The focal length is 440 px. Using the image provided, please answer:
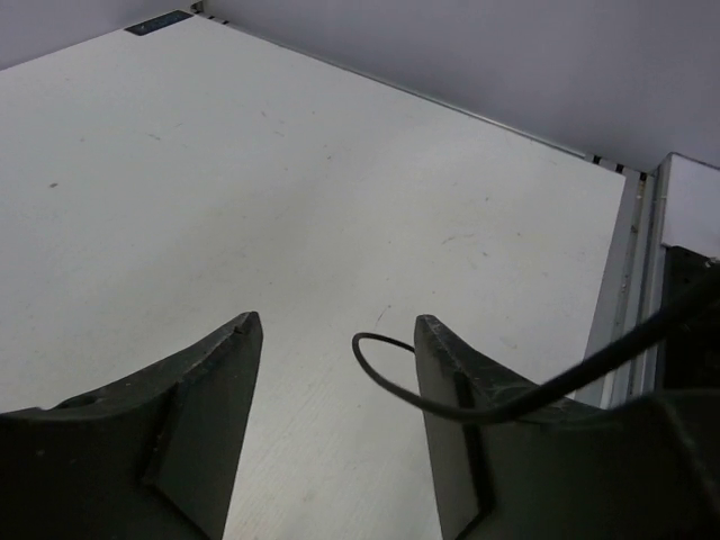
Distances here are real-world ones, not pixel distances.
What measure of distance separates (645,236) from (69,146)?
61.7 centimetres

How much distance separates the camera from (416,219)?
0.43 meters

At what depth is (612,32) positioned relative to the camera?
0.51 m

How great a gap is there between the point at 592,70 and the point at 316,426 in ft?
1.76

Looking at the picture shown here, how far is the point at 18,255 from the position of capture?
352 millimetres

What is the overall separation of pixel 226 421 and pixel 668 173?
2.033 feet

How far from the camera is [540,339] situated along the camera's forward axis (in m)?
0.36

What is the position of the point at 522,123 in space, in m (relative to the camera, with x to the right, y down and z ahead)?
(0.239, -0.211, 0.614)

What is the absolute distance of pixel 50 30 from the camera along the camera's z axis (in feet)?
1.81

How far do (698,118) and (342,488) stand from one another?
58.3 cm

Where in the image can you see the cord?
(442, 408)

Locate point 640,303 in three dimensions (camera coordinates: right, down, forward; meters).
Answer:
(0.273, 0.027, 0.413)

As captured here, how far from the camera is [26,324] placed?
314 mm

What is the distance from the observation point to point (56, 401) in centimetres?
28.3

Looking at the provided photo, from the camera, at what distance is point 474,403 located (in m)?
0.08

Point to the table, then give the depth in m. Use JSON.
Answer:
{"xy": [225, 170], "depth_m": 0.449}

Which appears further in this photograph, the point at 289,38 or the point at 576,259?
the point at 289,38

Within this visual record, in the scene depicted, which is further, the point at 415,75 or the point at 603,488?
the point at 415,75

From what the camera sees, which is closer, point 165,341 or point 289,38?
point 165,341
